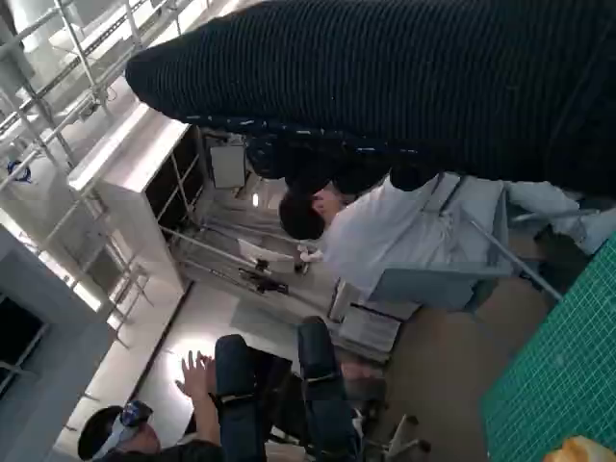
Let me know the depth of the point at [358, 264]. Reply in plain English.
1.26 meters or so.
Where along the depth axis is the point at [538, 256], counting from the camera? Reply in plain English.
I'd estimate 1.54 meters.
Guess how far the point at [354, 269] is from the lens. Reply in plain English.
I'd say 1.27 meters.
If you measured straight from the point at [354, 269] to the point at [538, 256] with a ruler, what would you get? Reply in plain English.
Best guess: 0.81 meters.
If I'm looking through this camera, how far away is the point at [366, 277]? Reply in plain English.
Roughly 1.27 meters.
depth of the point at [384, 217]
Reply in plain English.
It's about 1.13 meters away.
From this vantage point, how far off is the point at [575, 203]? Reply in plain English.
It's about 1.29 meters away.
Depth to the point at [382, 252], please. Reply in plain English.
The point at [382, 252] sits about 1.21 meters away.
